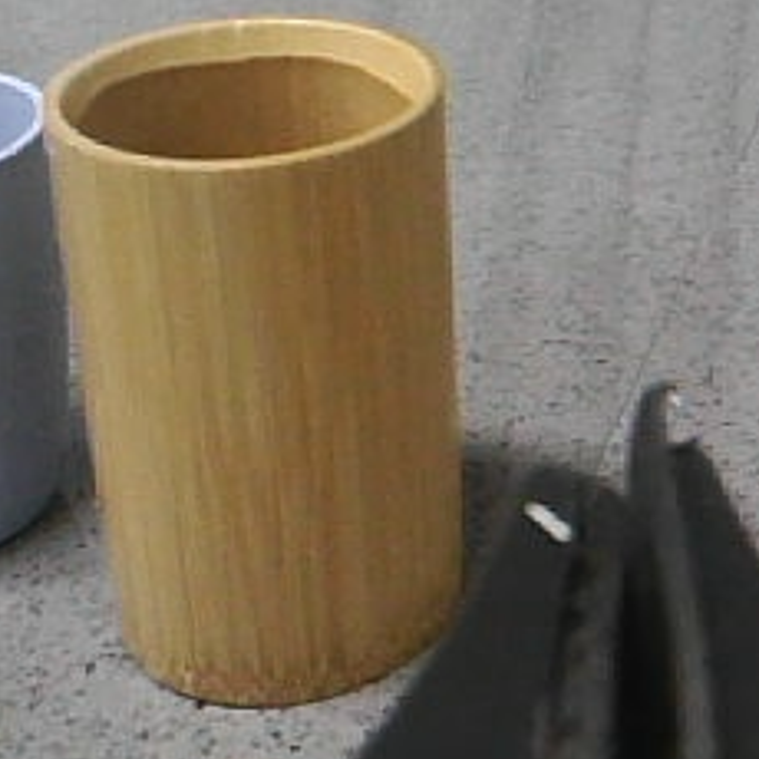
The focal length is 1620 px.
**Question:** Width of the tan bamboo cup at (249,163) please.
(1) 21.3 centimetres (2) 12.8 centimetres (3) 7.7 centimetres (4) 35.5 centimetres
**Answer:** (3)

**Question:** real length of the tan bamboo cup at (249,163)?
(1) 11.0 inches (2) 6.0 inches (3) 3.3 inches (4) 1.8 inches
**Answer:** (2)

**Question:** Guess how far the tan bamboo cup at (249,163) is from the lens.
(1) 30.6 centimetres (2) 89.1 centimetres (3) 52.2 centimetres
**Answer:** (1)

